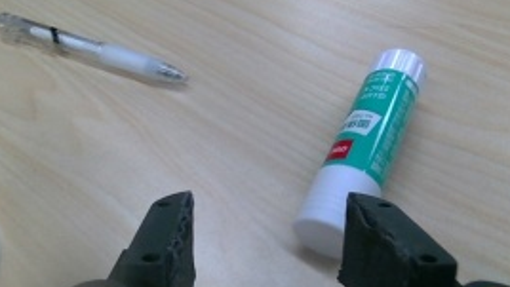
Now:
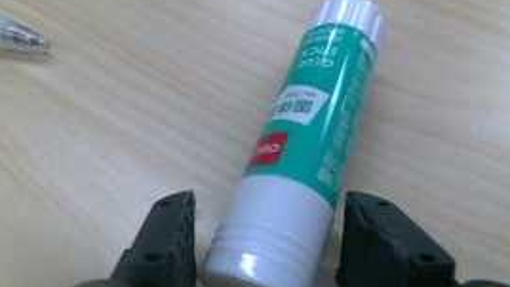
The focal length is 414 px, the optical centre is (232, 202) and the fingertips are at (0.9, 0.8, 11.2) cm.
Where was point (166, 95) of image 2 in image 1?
[267, 115]
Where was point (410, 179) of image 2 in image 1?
[441, 179]
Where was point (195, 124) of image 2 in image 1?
[287, 135]
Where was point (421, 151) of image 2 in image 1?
[450, 158]
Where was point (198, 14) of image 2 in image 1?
[290, 58]
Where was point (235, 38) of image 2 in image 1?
[316, 76]
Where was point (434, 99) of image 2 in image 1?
[463, 123]
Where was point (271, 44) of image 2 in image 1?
[342, 81]
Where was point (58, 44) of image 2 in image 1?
[192, 78]
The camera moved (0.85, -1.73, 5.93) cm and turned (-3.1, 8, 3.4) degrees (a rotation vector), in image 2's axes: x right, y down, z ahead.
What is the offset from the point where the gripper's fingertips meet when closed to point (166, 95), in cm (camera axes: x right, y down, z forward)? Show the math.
Match in image 1: (267, 115)
Lens distortion: small
Corrected for the turn = (267, 115) rotated by (3.1, -8, -3.4) degrees = (203, 91)
Disparity in x = 203 - 166 = 37 px
Pixels from centre = 203 - 232 = -29 px
Depth = (focal length × move right - pixels from centre × move ahead) / disparity = (414 × 0.85 - (-29) × 5.93) / 37 = (351.9 - (-171.97)) / 37 = 523.87 / 37 = 14.2 cm
Right of the camera = (x - centre x) × depth / focal length = (166 - 232) × 14.2 / 414 = -2.3 cm
Down from the camera = (y - centre y) × depth / focal length = (95 - 202) × 14.2 / 414 = -3.7 cm
Offset = (right, down, depth) - fingertips = (-2.3, -3.7, 14.2) - (0.9, 0.8, 11.2) = (-3.2, -4.5, 3.0) cm
If I closed now, would that point be between the fingertips? no
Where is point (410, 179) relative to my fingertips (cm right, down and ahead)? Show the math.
Match in image 1: (441, 179)
Lens distortion: small
Corrected for the turn = (441, 179) rotated by (3.1, -8, -3.4) degrees = (371, 148)
Disparity in x = 371 - 410 = -39 px
Pixels from centre = 371 - 232 = 139 px
Depth = (focal length × move right - pixels from centre × move ahead) / disparity = (414 × 0.85 - 139 × 5.93) / (-39) = (351.9 - 824.27) / (-39) = -472.37 / (-39) = 12.1 cm
Right of the camera = (x - centre x) × depth / focal length = (410 - 232) × 12.1 / 414 = 5.2 cm
Down from the camera = (y - centre y) × depth / focal length = (179 - 202) × 12.1 / 414 = -0.7 cm
Offset = (right, down, depth) - fingertips = (5.2, -0.7, 12.1) - (0.9, 0.8, 11.2) = (4.3, -1.5, 0.9) cm
If I closed now, would that point be between the fingertips? maybe
